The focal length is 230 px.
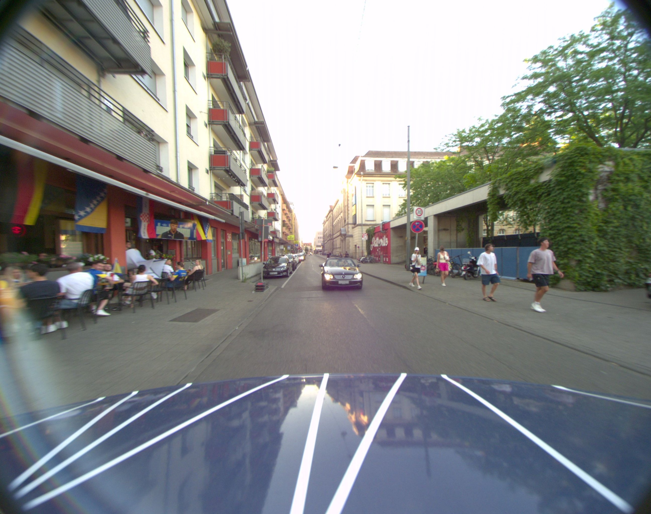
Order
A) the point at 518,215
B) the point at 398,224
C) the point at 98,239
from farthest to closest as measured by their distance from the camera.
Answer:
the point at 398,224
the point at 518,215
the point at 98,239

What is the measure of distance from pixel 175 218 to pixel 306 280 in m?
7.41

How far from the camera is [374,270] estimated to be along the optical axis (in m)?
19.5

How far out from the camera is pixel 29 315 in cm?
358

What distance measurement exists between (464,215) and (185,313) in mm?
16436

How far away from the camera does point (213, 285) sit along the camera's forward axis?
11031mm

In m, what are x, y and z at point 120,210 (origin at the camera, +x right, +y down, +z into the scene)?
(-6.88, -1.63, 7.61)

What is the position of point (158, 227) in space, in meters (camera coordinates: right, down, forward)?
(-7.00, -1.35, 9.52)

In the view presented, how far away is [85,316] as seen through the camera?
187 inches

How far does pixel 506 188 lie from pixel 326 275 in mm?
9301

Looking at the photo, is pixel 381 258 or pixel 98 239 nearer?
pixel 98 239

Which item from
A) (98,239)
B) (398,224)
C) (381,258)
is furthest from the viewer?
(381,258)

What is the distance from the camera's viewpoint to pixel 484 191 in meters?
12.2

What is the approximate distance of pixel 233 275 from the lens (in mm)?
14629

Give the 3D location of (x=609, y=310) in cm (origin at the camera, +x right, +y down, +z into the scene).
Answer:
(768, 139, 621)

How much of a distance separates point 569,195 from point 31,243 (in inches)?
848

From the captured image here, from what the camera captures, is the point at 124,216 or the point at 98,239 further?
the point at 124,216

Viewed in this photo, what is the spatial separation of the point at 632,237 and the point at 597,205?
1.62 meters

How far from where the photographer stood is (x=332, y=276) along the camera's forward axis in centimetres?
951

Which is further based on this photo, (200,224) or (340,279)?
(200,224)

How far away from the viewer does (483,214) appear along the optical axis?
17023 mm

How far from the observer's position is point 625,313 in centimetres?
590

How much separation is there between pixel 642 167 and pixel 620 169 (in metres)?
0.94
